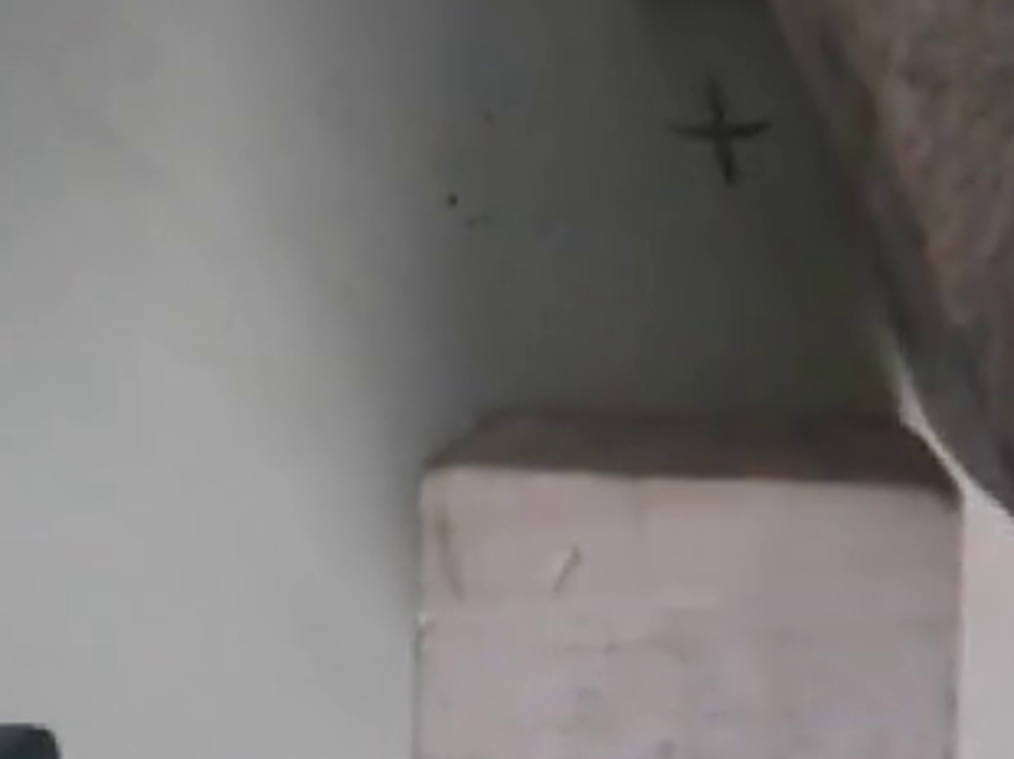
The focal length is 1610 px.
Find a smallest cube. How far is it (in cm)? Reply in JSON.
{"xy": [688, 705], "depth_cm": 11.9}
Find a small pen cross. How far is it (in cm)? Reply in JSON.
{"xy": [717, 125], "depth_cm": 15.4}
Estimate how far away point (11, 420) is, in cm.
16.3
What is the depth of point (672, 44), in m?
0.153
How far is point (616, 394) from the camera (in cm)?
15.7
